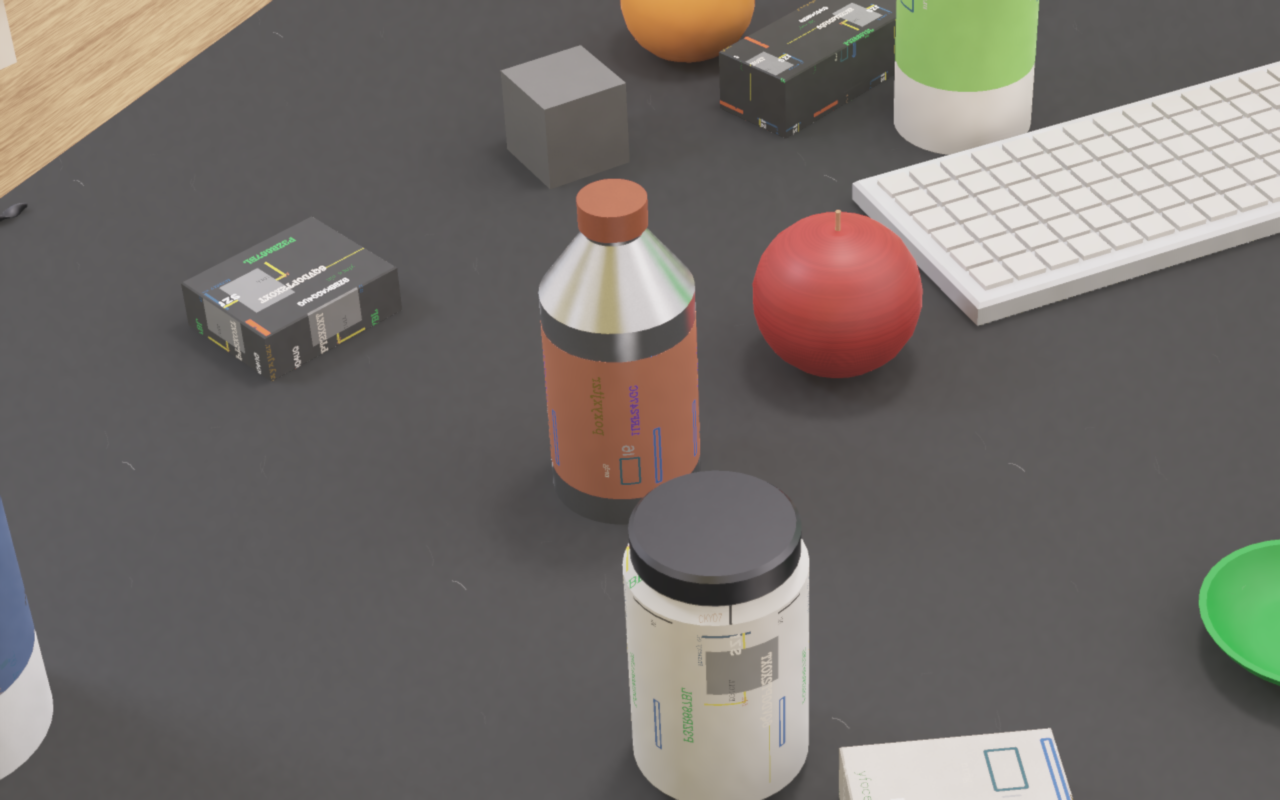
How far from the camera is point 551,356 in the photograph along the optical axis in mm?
1061

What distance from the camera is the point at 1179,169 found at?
1282 mm

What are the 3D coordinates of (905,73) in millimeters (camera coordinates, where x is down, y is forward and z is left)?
(-178, 1326, -144)

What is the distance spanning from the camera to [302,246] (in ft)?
4.063

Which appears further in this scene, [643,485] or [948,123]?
[948,123]

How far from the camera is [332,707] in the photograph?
1.011 metres

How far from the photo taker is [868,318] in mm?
1132

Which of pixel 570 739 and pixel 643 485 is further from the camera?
pixel 643 485

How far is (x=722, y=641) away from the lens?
0.897 m

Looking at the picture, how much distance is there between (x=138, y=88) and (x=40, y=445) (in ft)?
5.306

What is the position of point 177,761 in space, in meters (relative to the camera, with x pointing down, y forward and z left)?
(0.147, 0.990, 0.188)

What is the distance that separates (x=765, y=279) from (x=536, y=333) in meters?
0.132

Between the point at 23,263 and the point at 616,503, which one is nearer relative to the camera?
the point at 616,503

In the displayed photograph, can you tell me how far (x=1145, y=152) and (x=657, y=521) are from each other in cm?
50.0

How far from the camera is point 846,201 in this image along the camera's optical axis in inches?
51.25

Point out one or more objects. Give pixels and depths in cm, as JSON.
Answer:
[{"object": "box", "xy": [292, 297], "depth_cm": 120.3}, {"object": "jar", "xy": [718, 637], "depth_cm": 89.6}]

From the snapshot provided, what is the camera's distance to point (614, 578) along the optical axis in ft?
3.505

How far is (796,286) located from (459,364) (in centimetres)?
17.8
